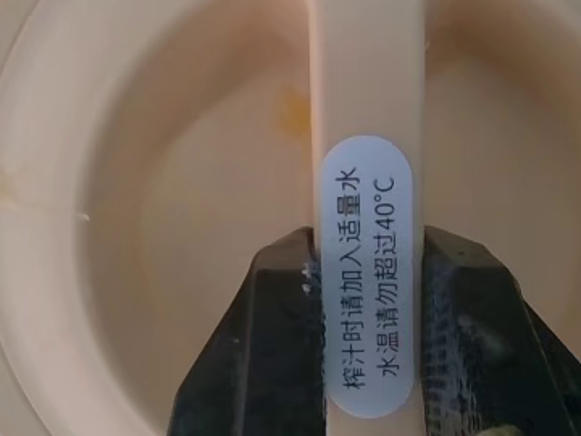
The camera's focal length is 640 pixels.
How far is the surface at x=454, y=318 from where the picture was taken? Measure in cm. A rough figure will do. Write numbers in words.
seven centimetres

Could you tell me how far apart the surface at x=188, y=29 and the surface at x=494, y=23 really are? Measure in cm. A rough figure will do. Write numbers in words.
five centimetres

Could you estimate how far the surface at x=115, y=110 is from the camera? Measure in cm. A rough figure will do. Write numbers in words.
ten centimetres

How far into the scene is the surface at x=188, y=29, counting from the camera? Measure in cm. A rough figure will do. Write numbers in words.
ten centimetres

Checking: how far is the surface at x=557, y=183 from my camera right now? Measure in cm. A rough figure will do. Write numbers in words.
eleven centimetres

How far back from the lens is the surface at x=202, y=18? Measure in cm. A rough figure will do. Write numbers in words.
ten centimetres

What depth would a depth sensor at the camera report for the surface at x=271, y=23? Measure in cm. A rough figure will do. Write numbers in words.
ten centimetres

